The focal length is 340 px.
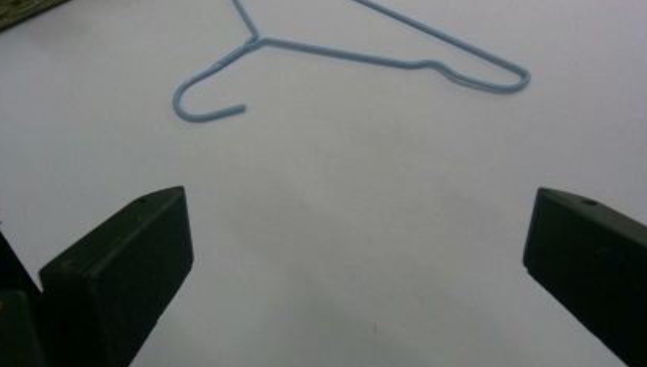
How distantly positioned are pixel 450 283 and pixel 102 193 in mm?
223

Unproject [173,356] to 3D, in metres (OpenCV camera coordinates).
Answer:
(-0.076, 0.088, 0.171)

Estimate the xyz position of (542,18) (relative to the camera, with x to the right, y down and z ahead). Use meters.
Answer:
(0.197, -0.148, 0.302)

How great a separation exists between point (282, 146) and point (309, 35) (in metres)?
0.123

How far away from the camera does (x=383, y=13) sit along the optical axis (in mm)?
312

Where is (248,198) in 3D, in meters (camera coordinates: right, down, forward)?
(-0.048, 0.009, 0.217)

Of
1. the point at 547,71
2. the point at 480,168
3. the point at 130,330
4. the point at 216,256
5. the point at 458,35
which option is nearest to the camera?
the point at 130,330

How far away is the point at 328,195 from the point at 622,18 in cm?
31.5

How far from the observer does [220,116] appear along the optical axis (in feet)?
0.830

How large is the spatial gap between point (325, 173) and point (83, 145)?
17.6 cm

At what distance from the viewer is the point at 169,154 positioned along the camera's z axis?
23.8 cm

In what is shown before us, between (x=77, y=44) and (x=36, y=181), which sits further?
(x=77, y=44)

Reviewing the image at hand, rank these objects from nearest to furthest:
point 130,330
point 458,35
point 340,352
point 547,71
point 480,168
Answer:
1. point 130,330
2. point 340,352
3. point 480,168
4. point 547,71
5. point 458,35

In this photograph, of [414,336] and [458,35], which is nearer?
[414,336]

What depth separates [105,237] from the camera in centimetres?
6.5

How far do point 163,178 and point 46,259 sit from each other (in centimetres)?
8.0

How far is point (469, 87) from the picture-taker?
0.855 feet

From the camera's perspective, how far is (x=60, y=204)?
219mm

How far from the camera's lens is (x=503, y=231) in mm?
199

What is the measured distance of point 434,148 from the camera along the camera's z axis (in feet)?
0.761

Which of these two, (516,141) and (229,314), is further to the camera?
(516,141)

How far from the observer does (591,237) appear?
7.2 cm

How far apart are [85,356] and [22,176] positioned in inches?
9.52
